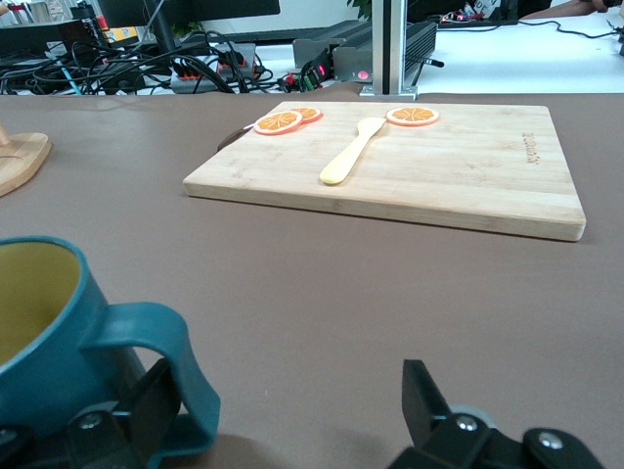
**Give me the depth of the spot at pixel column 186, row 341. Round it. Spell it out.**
Thirteen centimetres.

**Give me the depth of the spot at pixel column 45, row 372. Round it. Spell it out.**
Ten centimetres.

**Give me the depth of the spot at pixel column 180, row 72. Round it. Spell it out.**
Seventy-one centimetres.

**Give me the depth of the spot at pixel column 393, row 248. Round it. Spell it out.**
Twenty-seven centimetres.

